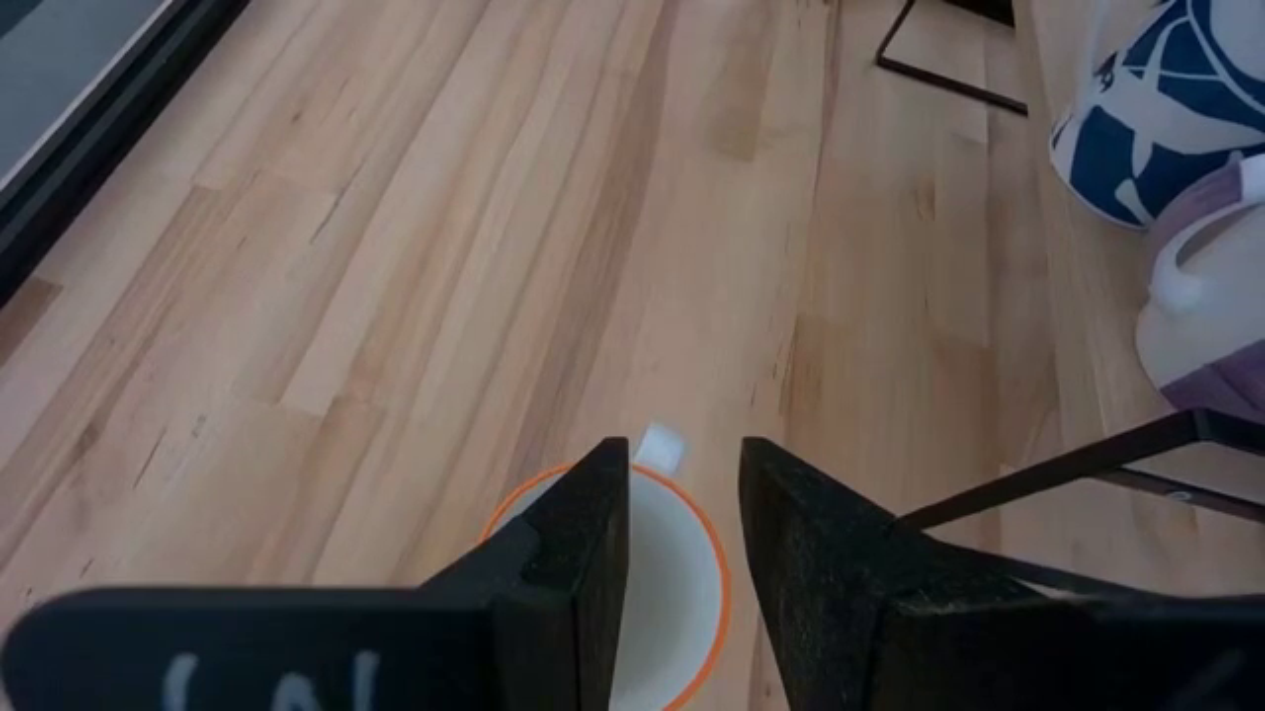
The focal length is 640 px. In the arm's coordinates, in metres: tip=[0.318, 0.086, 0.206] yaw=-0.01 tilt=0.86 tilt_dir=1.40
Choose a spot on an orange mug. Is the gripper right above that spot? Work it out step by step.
Orange mug: pixel (673, 591)
Spot straight below the gripper: (574, 624)
Error right in the picture ≈ 0.024 m
Error up in the picture ≈ 0.000 m
Picture right, in the arm's axes = (cos(yaw), sin(yaw)) = (cos(-0.01), sin(-0.01)) = (1.000, -0.010)
Picture up, in the arm's axes = (-sin(yaw), cos(yaw)) = (0.010, 1.000)
Move = error right × picture right + error up × picture up = 0.024 × (1.000, -0.010) + 0.000 × (0.010, 1.000) = (0.024, 0.000) m
Target = tip + move = (0.318, 0.086) + (0.024, 0.000) = (0.342, 0.086) m
Distance to move = √(0.024² + 0.000²) = 0.024 m
Lined up (within 0.02 m)? 0.024 ≥ 0.02, so no
